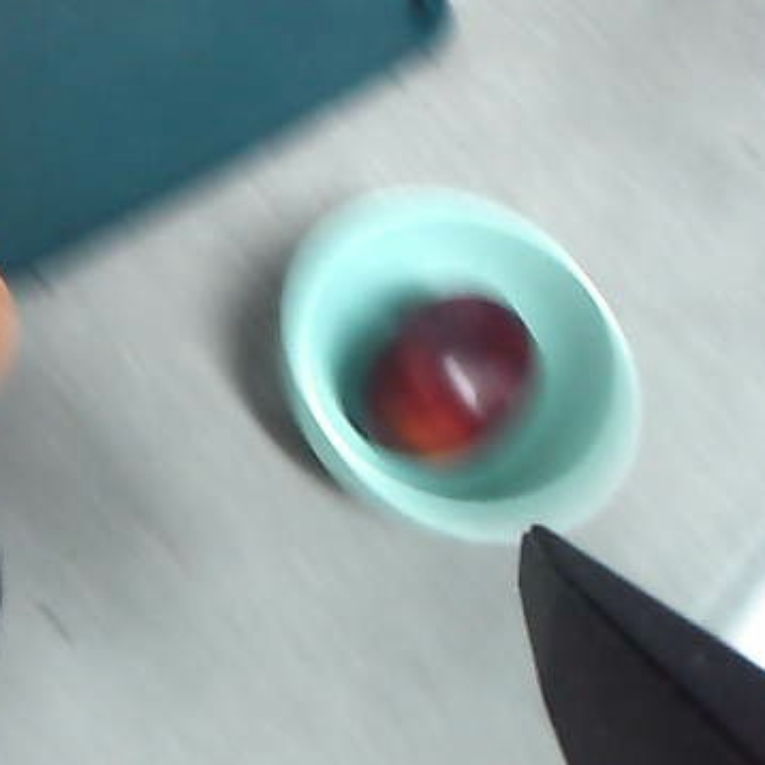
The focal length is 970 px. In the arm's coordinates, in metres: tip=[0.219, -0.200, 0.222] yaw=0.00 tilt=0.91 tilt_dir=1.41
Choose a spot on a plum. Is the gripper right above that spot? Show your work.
Plum: pixel (451, 372)
Spot straight below the gripper: (134, 758)
Error right in the image ≈ 0.091 m
Error up in the image ≈ 0.111 m
Image right, in the arm's axes = (cos(yaw), sin(yaw)) = (cos(0.00), sin(0.00)) = (1.000, 0.000)
Image up, in the arm's axes = (-sin(yaw), cos(yaw)) = (0.000, 1.000)
Move = error right × image right + error up × image up = 0.091 × (1.000, 0.000) + 0.111 × (0.000, 1.000) = (0.091, 0.111) m
New position = tip + move = (0.219, -0.200) + (0.091, 0.111) = (0.310, -0.089) m
Length of the move = √(0.091² + 0.111²) = 0.144 m
Lined up (within 0.02 m)? 0.144 ≥ 0.02, so no
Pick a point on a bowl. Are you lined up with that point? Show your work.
Bowl: pixel (332, 300)
Spot straight below the gripper: (134, 758)
Error right in the image ≈ 0.060 m
Error up in the image ≈ 0.151 m
Image right, in the arm's axes = (cos(yaw), sin(yaw)) = (cos(0.00), sin(0.00)) = (1.000, 0.000)
Image up, in the arm's axes = (-sin(yaw), cos(yaw)) = (0.000, 1.000)
Move = error right × image right + error up × image up = 0.060 × (1.000, 0.000) + 0.151 × (0.000, 1.000) = (0.060, 0.151) m
New position = tip + move = (0.219, -0.200) + (0.060, 0.151) = (0.279, -0.049) m
Length of the move = √(0.060² + 0.151²) = 0.162 m
Lined up (within 0.02 m)? 0.162 ≥ 0.02, so no
